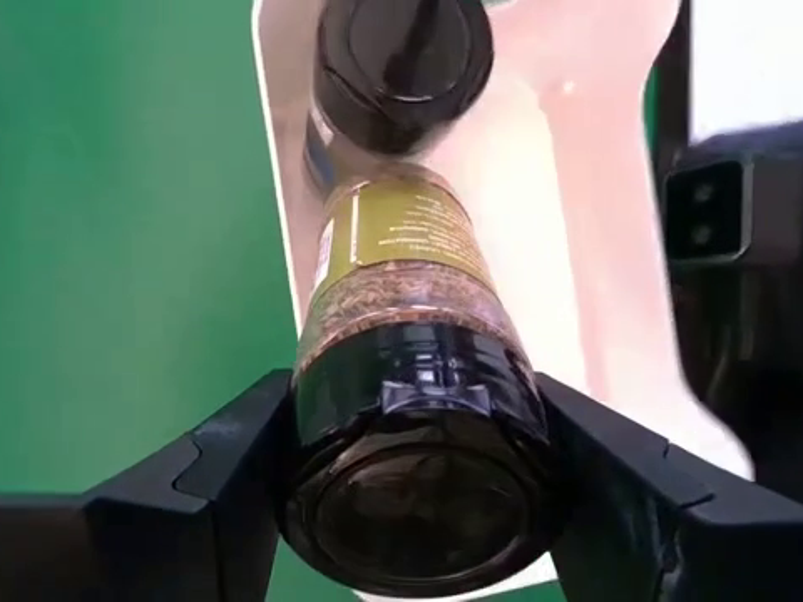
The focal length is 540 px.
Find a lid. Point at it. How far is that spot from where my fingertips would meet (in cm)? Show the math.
Where the fingertips would meet: pixel (404, 401), depth ≈ 11.0 cm
Lid: pixel (404, 49), depth ≈ 12.3 cm
Forward = object depth - fingertip depth = 12.3 - 11.0 = 1.3 cm
Right of the fingertips ≈ 0.1 cm
Down from the fingertips ≈ -7.8 cm
Straight-line distance = √(forward² + right² + down²) = √(1.3² + 0.1² + (-7.8)²) = 7.9 cm
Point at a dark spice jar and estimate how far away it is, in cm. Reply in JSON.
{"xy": [422, 500], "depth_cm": 7.6}
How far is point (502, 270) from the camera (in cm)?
24.6
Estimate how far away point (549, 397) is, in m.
0.092
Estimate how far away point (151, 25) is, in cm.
22.7
